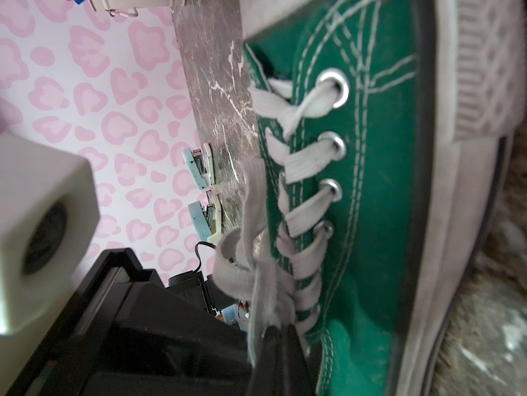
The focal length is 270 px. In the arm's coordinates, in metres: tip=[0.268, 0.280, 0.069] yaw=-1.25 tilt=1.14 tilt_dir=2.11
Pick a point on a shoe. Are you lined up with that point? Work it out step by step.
Shoe: pixel (385, 42)
Spot straight below the gripper: (347, 304)
Gap right in the picture ≈ -0.007 m (measured parallel to the ground, though from here the point appears right of the landing spot)
Gap up in the picture ≈ 0.086 m
Picture right, in the arm's axes = (cos(yaw), sin(yaw)) = (cos(-1.25), sin(-1.25)) = (0.315, -0.949)
Picture up, in the arm's axes = (-sin(yaw), cos(yaw)) = (0.949, 0.315)
Move = gap right × picture right + gap up × picture up = -0.007 × (0.315, -0.949) + 0.086 × (0.949, 0.315) = (0.079, 0.034) m
New position = tip + move = (0.268, 0.280) + (0.079, 0.034) = (0.347, 0.314) m
Distance to move = √(0.079² + 0.034²) = 0.086 m
Lined up (within 0.02 m)? 0.086 ≥ 0.02, so no
